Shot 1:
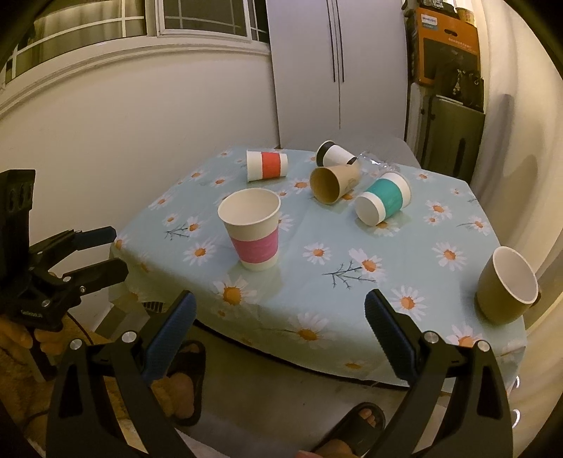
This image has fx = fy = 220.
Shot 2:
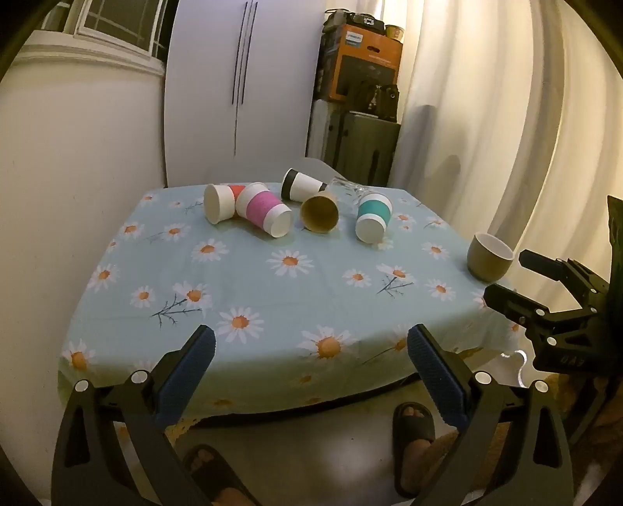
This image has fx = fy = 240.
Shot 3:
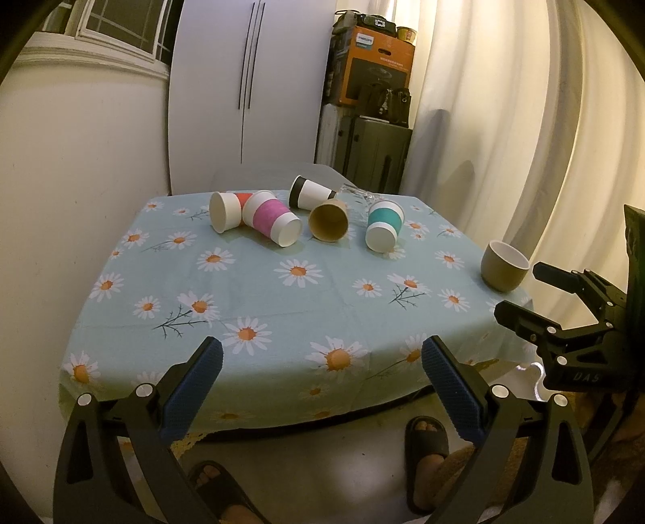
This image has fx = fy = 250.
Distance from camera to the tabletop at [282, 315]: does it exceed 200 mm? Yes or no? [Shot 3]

Yes.

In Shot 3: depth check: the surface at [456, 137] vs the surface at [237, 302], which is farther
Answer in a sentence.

Of the surface at [456, 137] and the surface at [237, 302], the more distant from the viewpoint is the surface at [456, 137].

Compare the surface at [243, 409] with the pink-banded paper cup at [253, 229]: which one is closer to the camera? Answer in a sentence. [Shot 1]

In the depth comparison of the surface at [243, 409] and the pink-banded paper cup at [253, 229], the closer one is the pink-banded paper cup at [253, 229].

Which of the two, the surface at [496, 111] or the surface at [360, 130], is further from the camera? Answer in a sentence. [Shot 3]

For the surface at [496, 111] versus the surface at [360, 130], the deeper object is the surface at [360, 130].

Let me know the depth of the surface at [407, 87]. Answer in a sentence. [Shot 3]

The z-distance from the camera to the surface at [407, 87] is 1152 mm.

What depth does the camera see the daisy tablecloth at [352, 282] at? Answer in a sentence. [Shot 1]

The daisy tablecloth at [352, 282] lies at roughly 259 mm from the camera.

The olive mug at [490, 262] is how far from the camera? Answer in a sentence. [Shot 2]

Measured from the camera, the olive mug at [490, 262] is 355 mm away.

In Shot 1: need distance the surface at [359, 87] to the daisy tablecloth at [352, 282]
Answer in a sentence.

A straight line from the surface at [359, 87] to the daisy tablecloth at [352, 282] would be 1502 mm long.

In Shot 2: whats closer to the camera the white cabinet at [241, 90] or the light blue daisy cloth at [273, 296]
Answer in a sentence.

Comparing the white cabinet at [241, 90] with the light blue daisy cloth at [273, 296], the nearer to the camera is the light blue daisy cloth.

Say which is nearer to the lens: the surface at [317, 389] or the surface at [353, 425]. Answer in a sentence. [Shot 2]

Between the surface at [317, 389] and the surface at [353, 425], the one closer to the camera is the surface at [317, 389].

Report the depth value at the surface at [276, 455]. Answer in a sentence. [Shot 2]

In camera coordinates, the surface at [276, 455] has a depth of 433 mm.

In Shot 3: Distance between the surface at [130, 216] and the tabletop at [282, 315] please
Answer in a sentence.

A straight line from the surface at [130, 216] to the tabletop at [282, 315] would be 1074 mm long.

